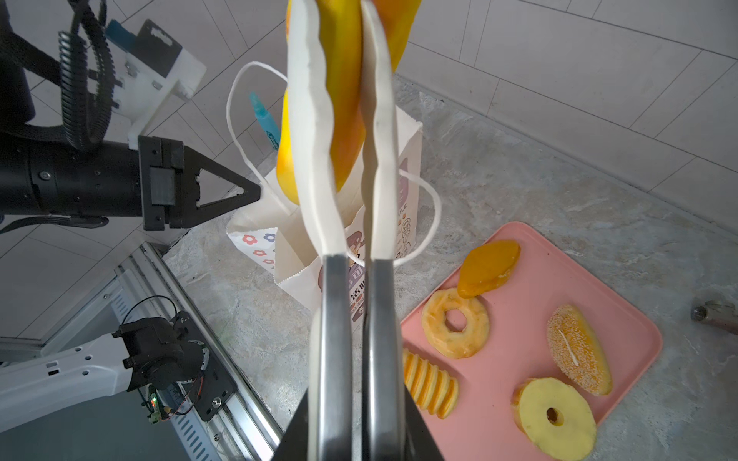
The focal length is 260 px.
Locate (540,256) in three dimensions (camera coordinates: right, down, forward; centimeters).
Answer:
(32.7, 1.2, 45.6)

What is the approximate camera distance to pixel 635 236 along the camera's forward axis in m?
0.445

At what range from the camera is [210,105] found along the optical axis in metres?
0.562

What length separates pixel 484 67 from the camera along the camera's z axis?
1.765ft

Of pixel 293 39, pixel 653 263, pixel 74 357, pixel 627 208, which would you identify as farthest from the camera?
pixel 627 208

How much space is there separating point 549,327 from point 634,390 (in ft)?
0.448

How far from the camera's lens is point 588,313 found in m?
0.412

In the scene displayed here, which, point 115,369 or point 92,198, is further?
point 115,369

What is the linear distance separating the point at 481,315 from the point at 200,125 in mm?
663

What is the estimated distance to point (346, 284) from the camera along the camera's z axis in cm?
6.5

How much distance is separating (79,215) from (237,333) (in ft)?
1.163

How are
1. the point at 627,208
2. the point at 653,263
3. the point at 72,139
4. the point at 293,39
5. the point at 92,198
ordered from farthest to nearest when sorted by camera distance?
the point at 627,208, the point at 653,263, the point at 92,198, the point at 72,139, the point at 293,39

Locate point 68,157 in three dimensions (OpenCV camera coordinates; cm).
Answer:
(-20.1, -6.1, 18.1)

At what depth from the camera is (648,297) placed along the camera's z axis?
16.16 inches

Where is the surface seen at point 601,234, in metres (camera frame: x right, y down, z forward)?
(0.434, -0.025, 0.455)

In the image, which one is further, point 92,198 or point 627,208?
point 627,208

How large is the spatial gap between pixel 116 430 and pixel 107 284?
0.981 feet

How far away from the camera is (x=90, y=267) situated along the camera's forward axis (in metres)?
0.569

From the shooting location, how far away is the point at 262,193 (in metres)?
0.298

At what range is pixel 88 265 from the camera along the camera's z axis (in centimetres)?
56.4

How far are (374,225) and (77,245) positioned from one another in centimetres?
73.3

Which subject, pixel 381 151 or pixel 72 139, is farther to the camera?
pixel 72 139

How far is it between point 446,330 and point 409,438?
386mm
